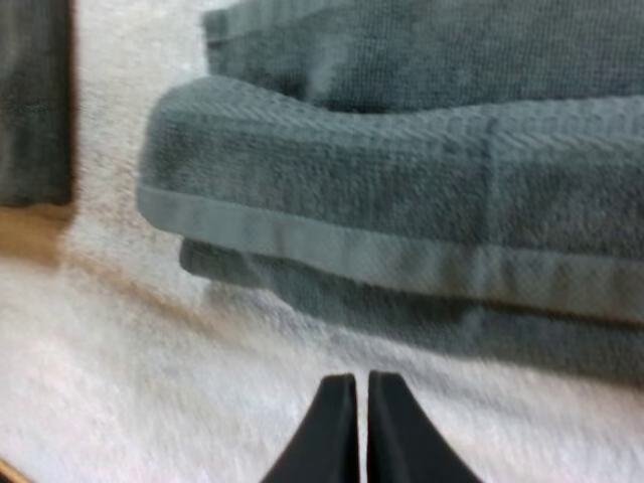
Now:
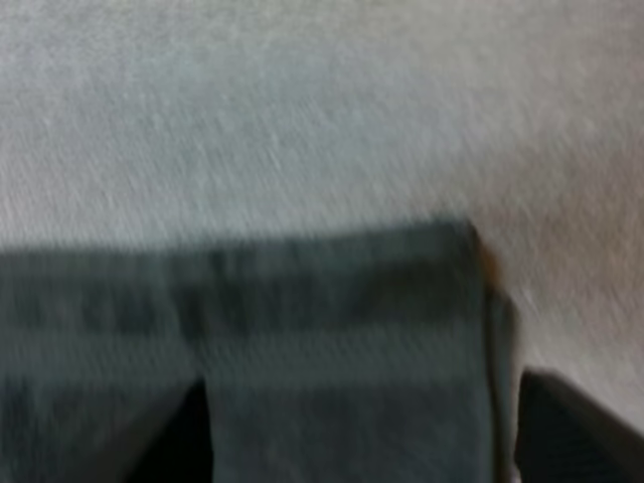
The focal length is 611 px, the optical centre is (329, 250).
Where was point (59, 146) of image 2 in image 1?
out of view
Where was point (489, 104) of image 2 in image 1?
out of view
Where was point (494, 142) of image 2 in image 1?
out of view
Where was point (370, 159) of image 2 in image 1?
out of view
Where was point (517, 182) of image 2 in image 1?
out of view
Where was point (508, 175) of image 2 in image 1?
out of view
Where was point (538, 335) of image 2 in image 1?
out of view
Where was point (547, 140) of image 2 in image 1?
out of view
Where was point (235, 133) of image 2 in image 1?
out of view
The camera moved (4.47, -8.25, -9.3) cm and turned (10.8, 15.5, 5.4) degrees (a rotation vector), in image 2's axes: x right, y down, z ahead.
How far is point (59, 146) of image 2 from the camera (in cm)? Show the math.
Same point in image 1: out of view, so can't triangulate
Estimated depth ≈ 33.1 cm
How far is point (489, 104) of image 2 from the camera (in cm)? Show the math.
Same point in image 1: out of view, so can't triangulate
Estimated depth ≈ 26.7 cm
